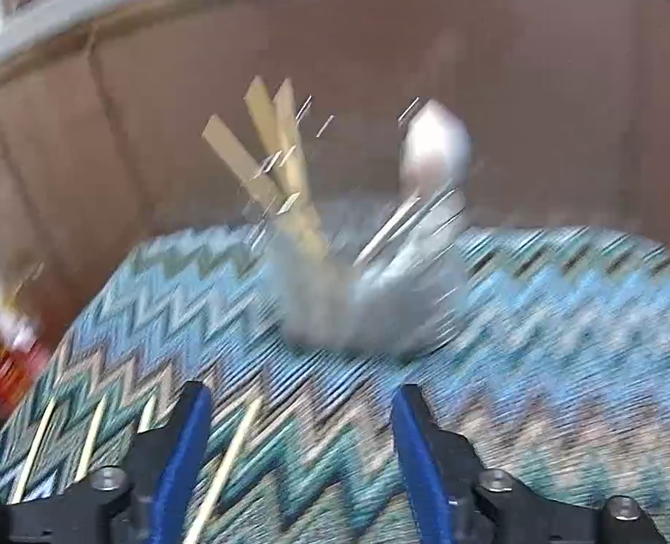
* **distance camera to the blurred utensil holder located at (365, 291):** 12 inches
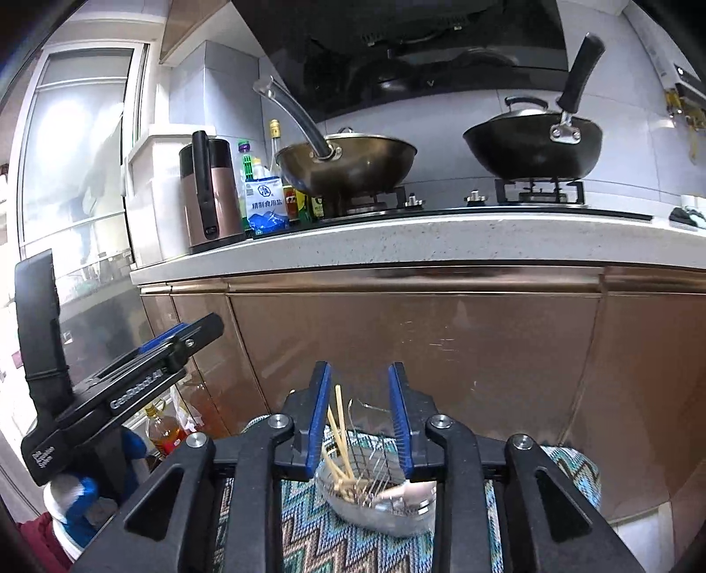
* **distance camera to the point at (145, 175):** 20 inches
